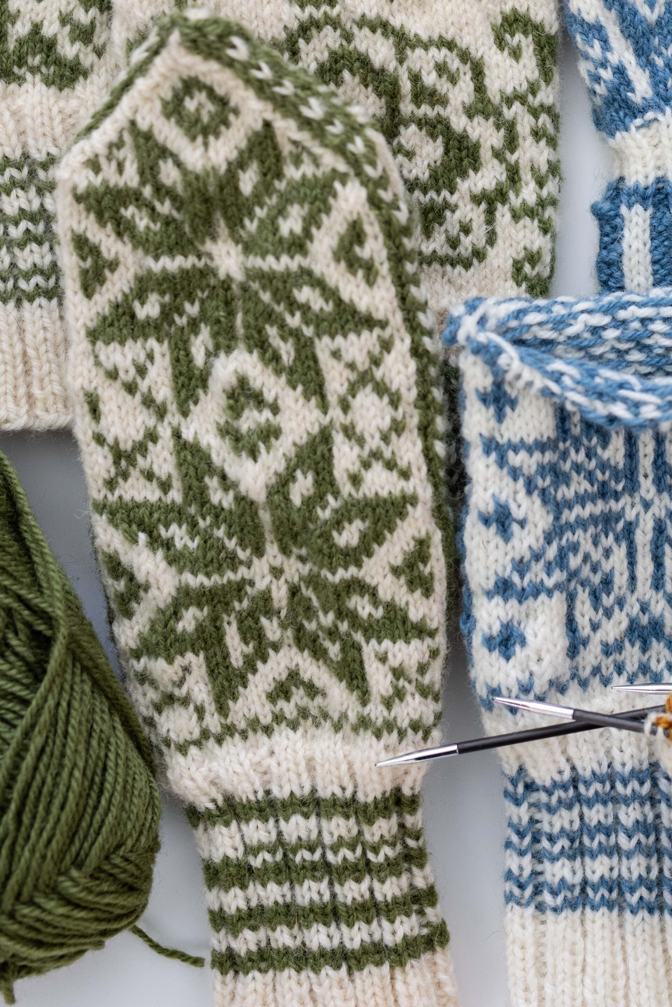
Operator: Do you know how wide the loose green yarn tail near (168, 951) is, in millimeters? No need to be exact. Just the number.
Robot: 3
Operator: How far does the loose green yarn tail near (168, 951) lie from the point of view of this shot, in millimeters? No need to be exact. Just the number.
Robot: 400
